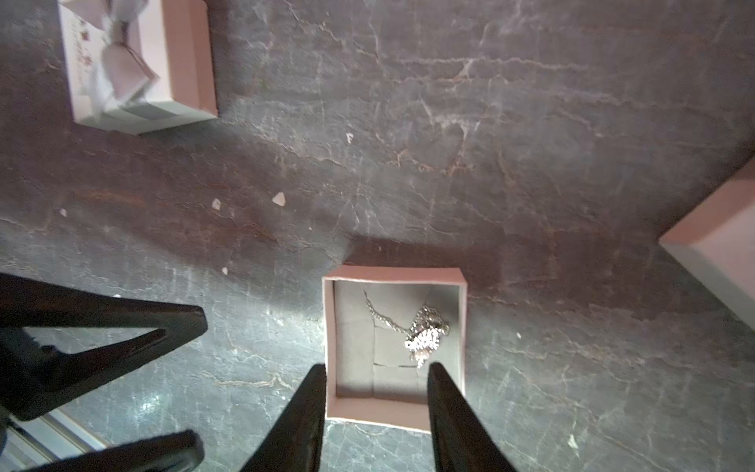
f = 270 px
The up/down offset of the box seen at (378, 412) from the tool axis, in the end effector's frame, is 6 cm down.
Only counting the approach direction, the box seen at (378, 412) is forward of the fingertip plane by 3 cm.
